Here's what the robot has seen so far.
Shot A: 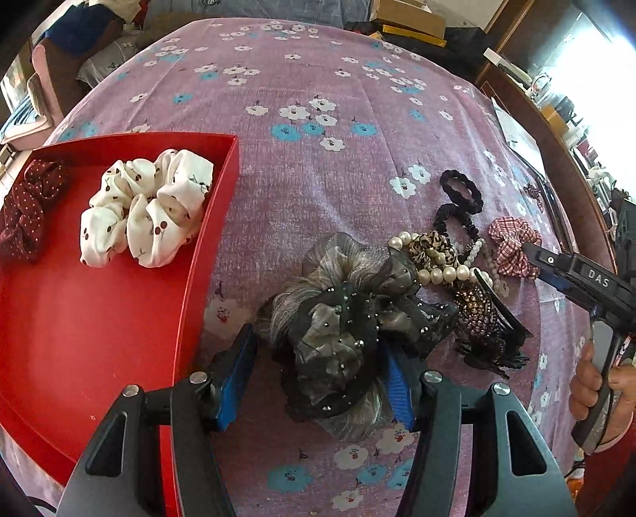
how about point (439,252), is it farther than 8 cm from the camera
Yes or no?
Yes
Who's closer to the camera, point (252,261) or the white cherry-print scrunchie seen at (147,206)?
The white cherry-print scrunchie seen at (147,206)
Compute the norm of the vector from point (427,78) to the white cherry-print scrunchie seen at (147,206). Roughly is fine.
50 cm
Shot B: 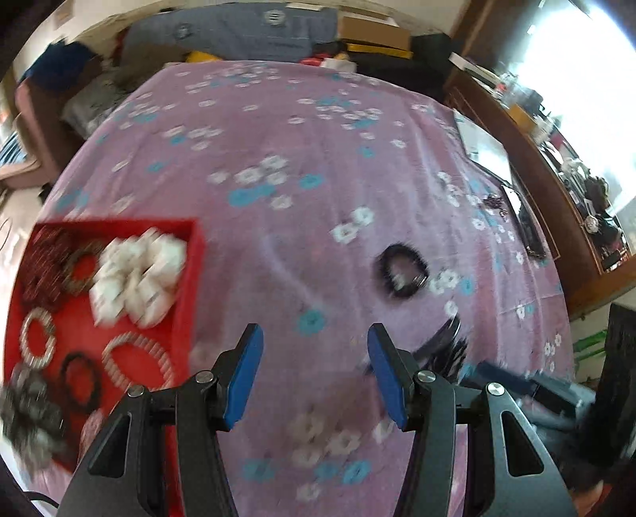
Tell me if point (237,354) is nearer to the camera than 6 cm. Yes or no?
No
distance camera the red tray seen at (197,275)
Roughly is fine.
19 cm
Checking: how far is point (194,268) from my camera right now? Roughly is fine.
18 cm
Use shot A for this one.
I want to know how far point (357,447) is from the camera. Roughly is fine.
11 cm
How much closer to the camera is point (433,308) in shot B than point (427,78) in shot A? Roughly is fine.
10 cm
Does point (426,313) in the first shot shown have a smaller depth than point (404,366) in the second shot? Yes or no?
No
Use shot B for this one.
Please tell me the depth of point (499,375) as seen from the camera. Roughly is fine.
14 cm
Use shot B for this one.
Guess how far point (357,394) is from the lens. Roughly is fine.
18 cm
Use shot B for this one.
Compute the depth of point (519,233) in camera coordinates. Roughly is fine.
33 cm
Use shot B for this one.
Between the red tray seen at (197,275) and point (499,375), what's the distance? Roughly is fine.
27 cm
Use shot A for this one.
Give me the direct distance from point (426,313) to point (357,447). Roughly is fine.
9 cm
